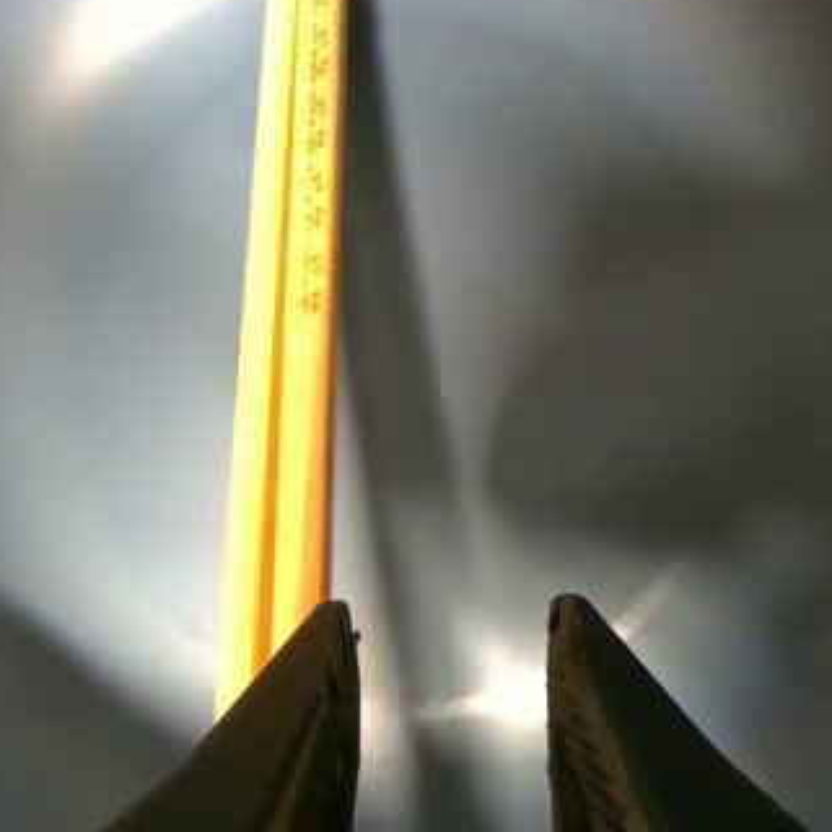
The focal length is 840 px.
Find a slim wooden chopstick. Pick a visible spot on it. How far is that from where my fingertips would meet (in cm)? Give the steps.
Where the fingertips would meet: pixel (431, 670), depth ≈ 9.5 cm
Slim wooden chopstick: pixel (276, 563), depth ≈ 11.0 cm
Forward = object depth − fingertip depth = 11.0 − 9.5 = 1.5 cm
Right of the fingertips ≈ -2.0 cm
Down from the fingertips ≈ -0.8 cm
Distance = √(forward² + right² + down²) = √(1.5² + (-2.0)² + (-0.8)²) = 2.6 cm
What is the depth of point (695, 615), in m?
0.128
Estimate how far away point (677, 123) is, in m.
0.132
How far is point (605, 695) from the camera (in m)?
0.070
